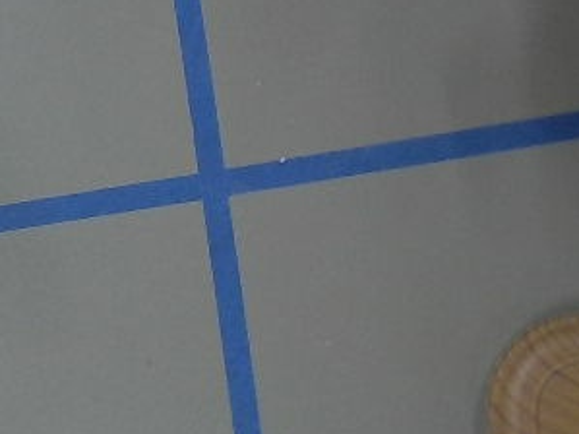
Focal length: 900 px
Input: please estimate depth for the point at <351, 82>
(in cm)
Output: 33.1 centimeters.
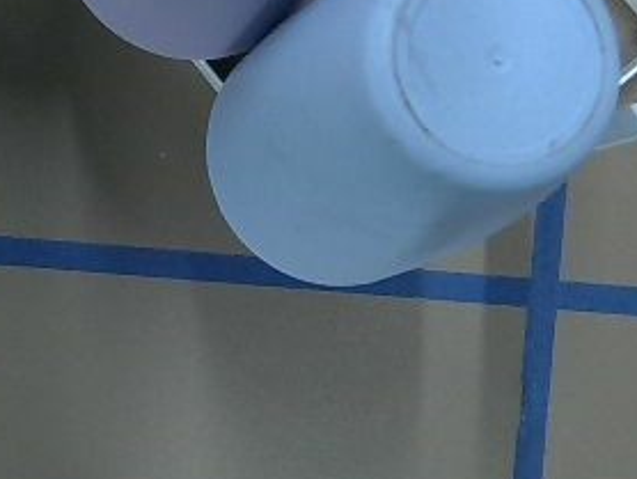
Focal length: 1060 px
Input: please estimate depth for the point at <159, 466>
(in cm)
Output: 35.6 centimeters.
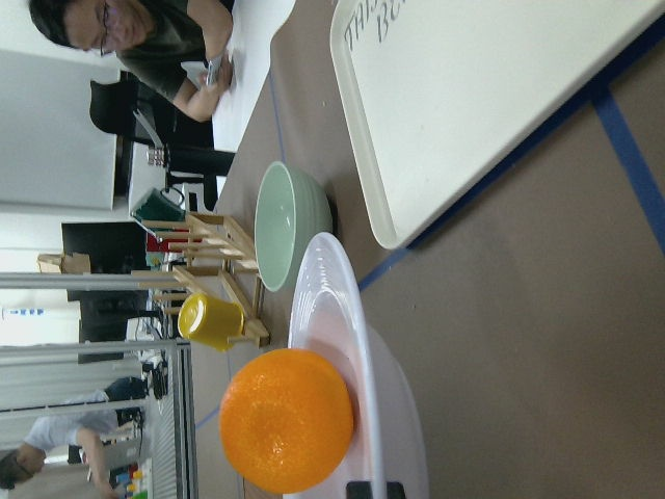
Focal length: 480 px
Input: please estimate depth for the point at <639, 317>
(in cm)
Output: 21.7 centimeters.
